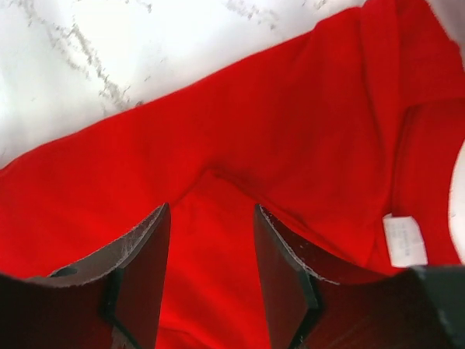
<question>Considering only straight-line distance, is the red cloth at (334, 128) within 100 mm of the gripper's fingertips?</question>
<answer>yes</answer>
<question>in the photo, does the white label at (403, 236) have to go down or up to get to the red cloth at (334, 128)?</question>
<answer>up</answer>
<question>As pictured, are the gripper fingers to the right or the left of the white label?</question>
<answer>left</answer>
